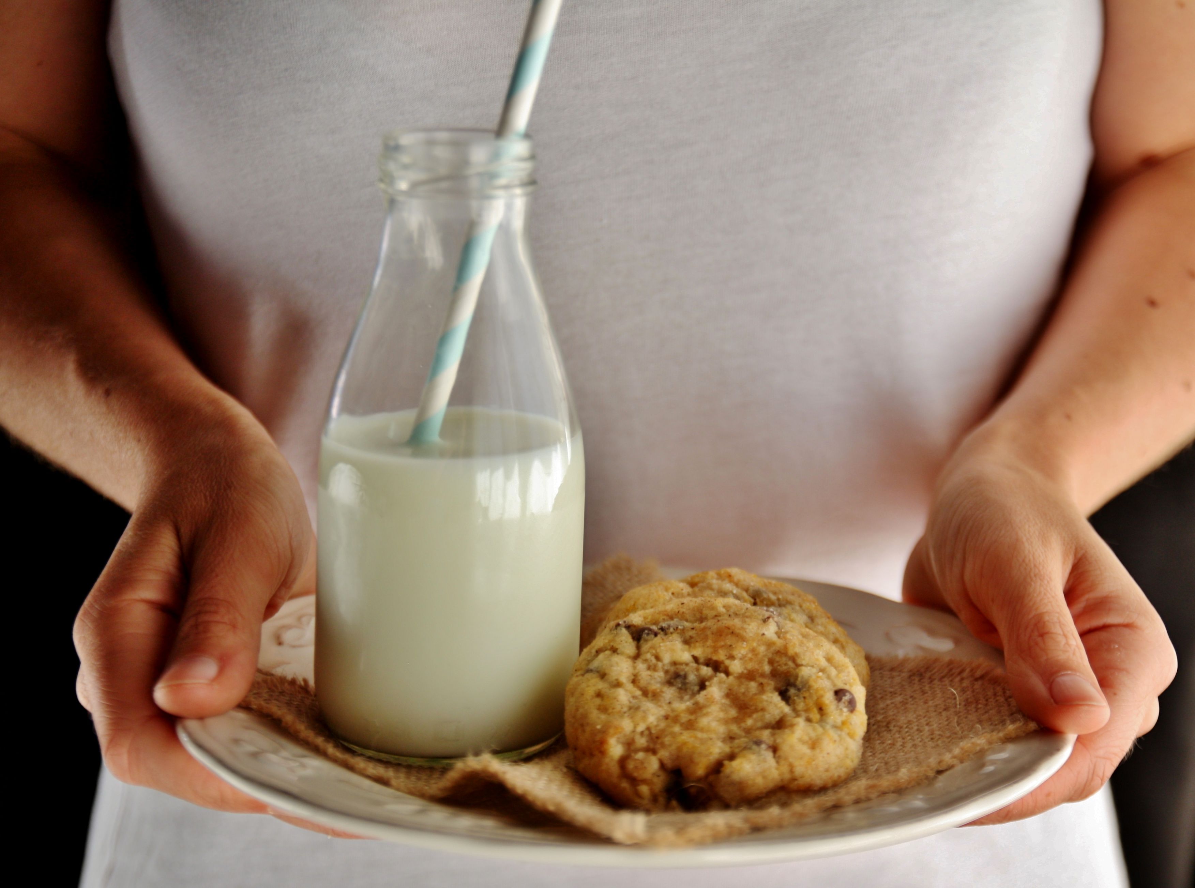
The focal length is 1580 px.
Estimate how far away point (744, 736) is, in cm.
36.6
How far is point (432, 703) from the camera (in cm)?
37.9
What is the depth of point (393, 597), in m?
0.375
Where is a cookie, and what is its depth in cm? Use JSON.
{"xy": [712, 706], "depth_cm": 37.5}
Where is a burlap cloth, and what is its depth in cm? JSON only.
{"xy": [546, 784], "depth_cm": 35.1}
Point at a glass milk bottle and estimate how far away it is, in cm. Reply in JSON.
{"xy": [450, 494], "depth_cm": 36.8}
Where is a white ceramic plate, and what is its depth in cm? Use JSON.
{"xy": [565, 845], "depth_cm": 32.5}
